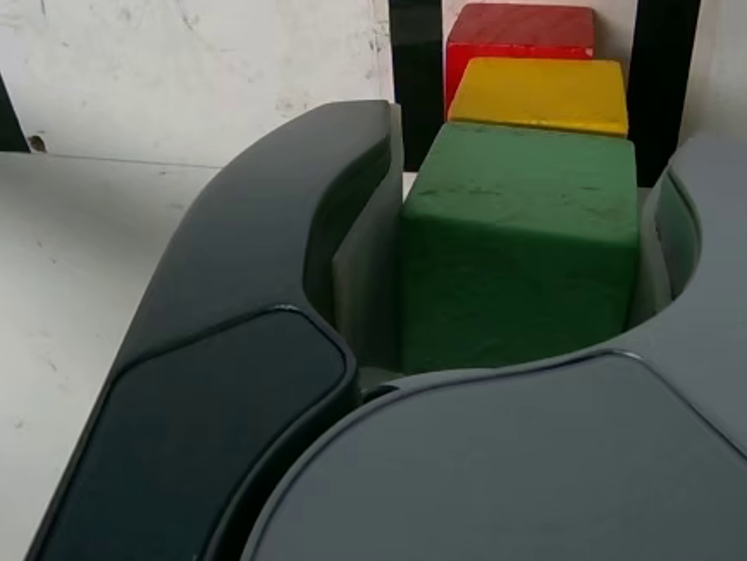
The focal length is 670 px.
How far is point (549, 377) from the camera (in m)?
0.06
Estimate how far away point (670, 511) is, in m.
0.05
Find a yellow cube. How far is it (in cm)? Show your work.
Position in the image: (544, 93)
Edges: (461, 84), (624, 99)
Size in pixels = sqrt((624 - 461)**2 + (99 - 84)**2) = 164 px
True size ~ 3.7 cm
Depth = focal length * true size / size in pixels = 670 * 3.7 / 164 = 15.1 cm
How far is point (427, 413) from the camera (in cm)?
6.1
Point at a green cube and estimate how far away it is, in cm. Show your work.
Position in the image: (517, 217)
Edges: (401, 247), (637, 247)
Size in pixels = 637 - 401 = 236 px
True size ~ 3.7 cm
Depth = focal length * true size / size in pixels = 670 * 3.7 / 236 = 10.5 cm
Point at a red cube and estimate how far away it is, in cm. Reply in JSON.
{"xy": [491, 30], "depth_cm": 19.1}
